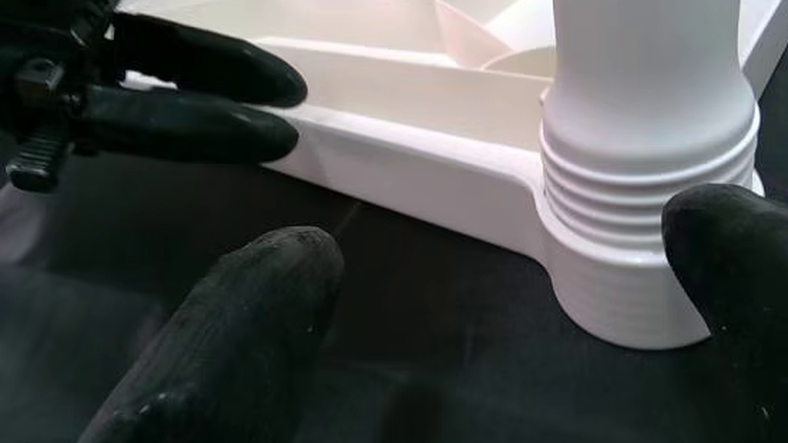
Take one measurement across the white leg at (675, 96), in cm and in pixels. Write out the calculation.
Real size: about 4.2 cm
Edges: (547, 95), (752, 97)
Size in pixels = sqrt((752 - 547)^2 + (97 - 95)^2) = 205 px
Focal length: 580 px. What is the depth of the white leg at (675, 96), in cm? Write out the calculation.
Distance from the camera = focal length * real size / size in pixels = 580 * 4.2 / 205 = 11.9 cm
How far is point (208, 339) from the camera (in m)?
0.06
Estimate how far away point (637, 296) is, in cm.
13.4
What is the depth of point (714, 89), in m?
0.11
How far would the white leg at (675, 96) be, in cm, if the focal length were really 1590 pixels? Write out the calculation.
Distance from the camera = focal length * real size / size in pixels = 1590 * 4.2 / 205 = 32.6 cm
